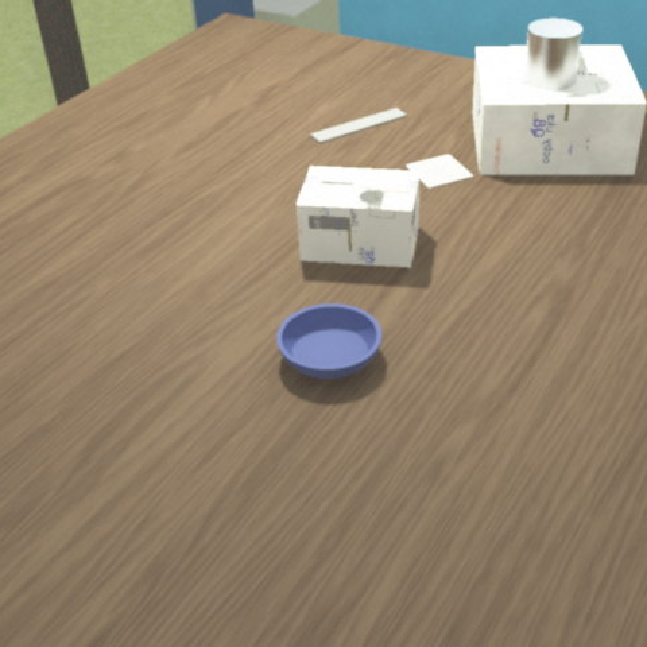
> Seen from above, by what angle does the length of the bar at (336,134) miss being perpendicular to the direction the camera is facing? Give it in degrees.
31
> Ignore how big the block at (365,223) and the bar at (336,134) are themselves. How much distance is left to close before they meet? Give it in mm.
160
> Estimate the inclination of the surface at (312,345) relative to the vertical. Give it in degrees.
90
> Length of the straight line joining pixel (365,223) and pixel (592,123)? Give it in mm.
274
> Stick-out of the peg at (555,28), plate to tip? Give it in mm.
54
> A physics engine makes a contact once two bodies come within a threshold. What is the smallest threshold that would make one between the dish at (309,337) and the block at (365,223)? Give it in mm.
89
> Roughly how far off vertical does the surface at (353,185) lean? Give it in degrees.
88
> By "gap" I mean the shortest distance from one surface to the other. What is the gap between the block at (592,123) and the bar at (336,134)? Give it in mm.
76
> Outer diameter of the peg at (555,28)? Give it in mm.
52
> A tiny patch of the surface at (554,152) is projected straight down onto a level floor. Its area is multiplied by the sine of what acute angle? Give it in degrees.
0
